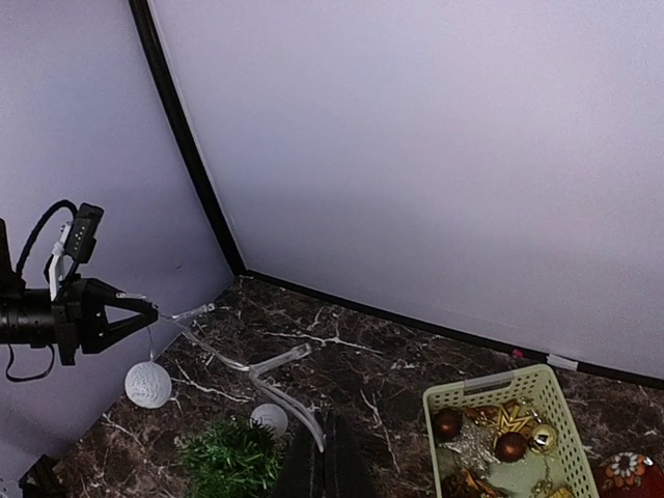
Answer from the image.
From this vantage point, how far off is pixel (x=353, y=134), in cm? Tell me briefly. Close to 54.0 cm.
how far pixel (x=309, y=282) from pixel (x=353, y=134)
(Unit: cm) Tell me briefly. 41.7 cm or so.
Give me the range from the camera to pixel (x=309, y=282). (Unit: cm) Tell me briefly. Estimated at 85.5 cm.
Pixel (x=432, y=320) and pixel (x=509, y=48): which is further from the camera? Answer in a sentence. The more distant is pixel (x=432, y=320).
